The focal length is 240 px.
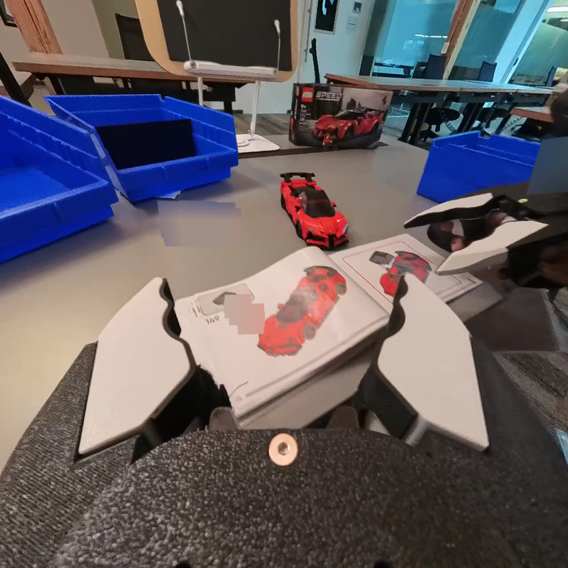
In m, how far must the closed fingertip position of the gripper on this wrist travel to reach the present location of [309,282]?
0.11

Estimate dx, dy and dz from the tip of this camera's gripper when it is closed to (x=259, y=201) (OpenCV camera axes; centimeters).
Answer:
(-4.4, -13.9, 28.2)

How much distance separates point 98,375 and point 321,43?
6.07 m

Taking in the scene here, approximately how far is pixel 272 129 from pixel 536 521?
441.4 centimetres

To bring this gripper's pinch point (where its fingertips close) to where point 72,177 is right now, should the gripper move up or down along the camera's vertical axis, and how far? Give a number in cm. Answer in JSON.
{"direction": "up", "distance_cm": 14.5}

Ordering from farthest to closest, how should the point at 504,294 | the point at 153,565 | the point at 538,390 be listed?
the point at 538,390 > the point at 504,294 > the point at 153,565

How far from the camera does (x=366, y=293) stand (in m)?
0.24

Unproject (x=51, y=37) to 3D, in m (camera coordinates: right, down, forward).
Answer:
(-1.689, -1.792, 1.734)

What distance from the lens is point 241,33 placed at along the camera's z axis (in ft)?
1.69

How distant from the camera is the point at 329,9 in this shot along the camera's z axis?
4035mm

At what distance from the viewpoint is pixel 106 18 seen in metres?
3.08

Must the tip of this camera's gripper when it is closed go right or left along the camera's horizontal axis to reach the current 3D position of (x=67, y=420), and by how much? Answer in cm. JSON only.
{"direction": "left", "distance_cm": 5.4}

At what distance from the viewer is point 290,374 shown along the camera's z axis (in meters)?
0.19

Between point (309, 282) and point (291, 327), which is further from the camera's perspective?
point (309, 282)

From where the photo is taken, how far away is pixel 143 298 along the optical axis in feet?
0.33

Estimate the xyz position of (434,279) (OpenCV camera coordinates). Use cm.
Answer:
(19.3, -0.6, 30.5)

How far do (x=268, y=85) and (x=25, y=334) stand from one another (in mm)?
5374

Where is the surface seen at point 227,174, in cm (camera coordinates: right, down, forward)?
(-10.9, -21.1, 45.8)

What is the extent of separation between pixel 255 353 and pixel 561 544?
0.591 ft

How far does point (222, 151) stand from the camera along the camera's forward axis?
0.42 metres

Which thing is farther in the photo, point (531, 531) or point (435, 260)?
point (435, 260)

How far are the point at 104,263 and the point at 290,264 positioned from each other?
0.712 feet

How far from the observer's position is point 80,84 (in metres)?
1.30

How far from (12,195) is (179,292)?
33.5 centimetres

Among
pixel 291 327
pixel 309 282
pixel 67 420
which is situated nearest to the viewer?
pixel 67 420

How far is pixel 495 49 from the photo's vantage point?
5.00 m

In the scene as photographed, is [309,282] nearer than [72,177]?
Yes
